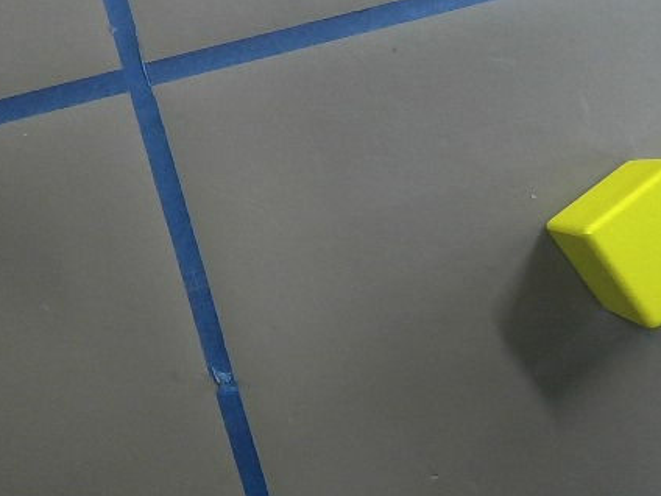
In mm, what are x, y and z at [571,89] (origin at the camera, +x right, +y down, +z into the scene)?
(107, -70, 312)

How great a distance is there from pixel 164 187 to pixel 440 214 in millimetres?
118

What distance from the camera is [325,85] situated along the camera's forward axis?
1.013 feet

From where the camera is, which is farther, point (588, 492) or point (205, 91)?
point (588, 492)

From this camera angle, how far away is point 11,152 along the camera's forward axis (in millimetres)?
308

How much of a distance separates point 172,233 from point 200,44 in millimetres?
80

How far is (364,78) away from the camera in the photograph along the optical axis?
309mm

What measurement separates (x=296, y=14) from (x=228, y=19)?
0.095ft

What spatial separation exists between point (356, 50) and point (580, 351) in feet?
0.55

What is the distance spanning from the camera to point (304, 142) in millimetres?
311

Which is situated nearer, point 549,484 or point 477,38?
point 477,38

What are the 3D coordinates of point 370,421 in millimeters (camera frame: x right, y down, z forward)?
(18, 76, 324)

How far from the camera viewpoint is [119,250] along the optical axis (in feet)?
1.03

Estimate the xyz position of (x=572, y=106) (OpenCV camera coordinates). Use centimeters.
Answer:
(10.8, -6.3, 31.3)

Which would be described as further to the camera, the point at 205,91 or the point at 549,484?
the point at 549,484

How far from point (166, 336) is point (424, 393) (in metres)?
0.12

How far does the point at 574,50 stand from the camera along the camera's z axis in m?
0.31

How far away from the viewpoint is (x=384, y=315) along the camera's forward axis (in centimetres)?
31.9

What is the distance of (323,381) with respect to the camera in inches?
12.65

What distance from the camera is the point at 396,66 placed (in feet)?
1.01

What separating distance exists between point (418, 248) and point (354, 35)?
9.7 centimetres
